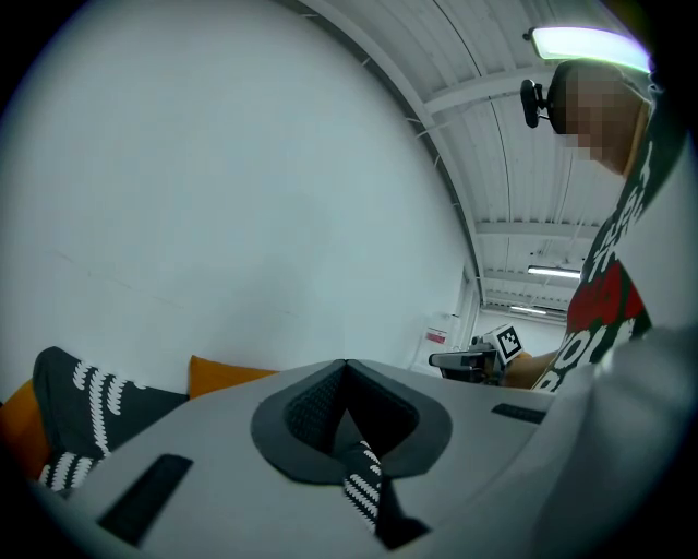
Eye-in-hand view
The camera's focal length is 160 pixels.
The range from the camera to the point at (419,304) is 1163 mm.
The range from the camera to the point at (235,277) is 396 mm.
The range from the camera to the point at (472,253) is 2266 mm.
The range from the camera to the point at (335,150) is 572 mm.
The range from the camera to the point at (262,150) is 395 mm.
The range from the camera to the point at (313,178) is 526 mm.
